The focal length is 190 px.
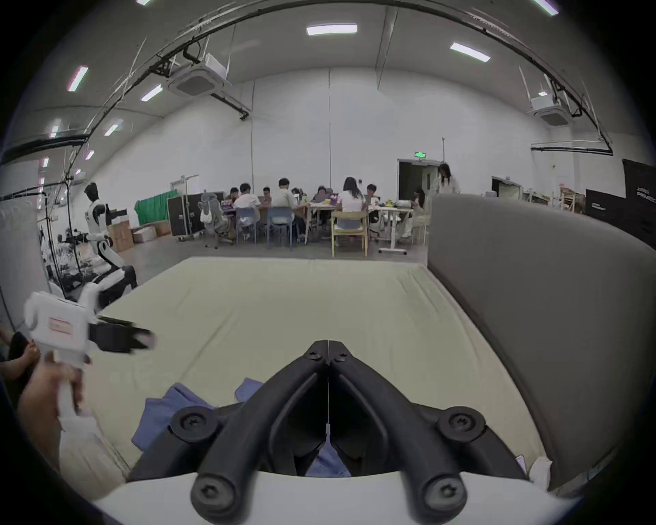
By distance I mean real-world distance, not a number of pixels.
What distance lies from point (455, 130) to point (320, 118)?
4404 mm

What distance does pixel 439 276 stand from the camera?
1.033 meters

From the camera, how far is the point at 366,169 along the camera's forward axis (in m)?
5.336

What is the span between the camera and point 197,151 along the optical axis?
540.8 centimetres

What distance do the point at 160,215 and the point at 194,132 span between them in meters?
3.628

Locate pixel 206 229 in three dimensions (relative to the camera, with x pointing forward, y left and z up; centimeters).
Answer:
(350.1, 251.6, 69.4)

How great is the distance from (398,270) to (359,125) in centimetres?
558.5

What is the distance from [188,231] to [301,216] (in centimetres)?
341.4

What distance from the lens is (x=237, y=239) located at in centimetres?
395.0

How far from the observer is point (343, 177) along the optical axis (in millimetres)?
5481

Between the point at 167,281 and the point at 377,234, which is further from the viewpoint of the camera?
the point at 377,234

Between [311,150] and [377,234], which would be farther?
[311,150]

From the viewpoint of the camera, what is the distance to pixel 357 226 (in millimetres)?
2914

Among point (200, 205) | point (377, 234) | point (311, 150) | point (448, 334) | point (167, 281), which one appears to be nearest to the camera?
point (448, 334)

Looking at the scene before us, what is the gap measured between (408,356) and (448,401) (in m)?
0.198

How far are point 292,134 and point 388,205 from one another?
13.850ft

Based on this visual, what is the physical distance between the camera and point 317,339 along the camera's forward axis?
62.9 centimetres

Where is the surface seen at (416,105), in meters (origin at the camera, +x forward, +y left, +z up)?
(4.377, -2.788, 4.975)

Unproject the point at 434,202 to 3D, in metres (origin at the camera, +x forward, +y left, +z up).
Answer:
(1.111, -0.699, 0.398)

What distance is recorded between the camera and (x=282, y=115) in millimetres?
4890

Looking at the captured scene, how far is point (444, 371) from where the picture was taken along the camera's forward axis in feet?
1.492

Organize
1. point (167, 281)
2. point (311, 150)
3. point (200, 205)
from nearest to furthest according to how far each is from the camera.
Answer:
point (167, 281) < point (200, 205) < point (311, 150)

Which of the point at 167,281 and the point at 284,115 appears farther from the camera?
the point at 284,115
